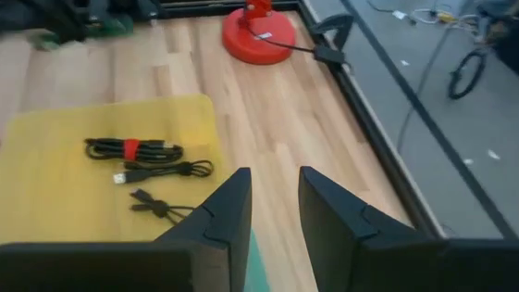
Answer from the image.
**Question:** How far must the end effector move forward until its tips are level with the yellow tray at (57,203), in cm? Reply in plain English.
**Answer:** The along-axis distance from the fingertips to the yellow tray at (57,203) works out to 22.6 centimetres.

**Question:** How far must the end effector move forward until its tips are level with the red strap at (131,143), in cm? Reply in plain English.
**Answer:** The along-axis distance from the fingertips to the red strap at (131,143) works out to 28.2 centimetres.

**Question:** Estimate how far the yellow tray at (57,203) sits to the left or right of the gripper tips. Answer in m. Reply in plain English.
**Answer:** Measured left/right from the fingertips, the yellow tray at (57,203) sits 0.256 metres to the left.

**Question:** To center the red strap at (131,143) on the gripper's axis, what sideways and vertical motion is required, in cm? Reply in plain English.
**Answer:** To center the red strap at (131,143) on the tool axis, the gripper moves 17.3 centimetres to the left and 10.9 centimetres down.

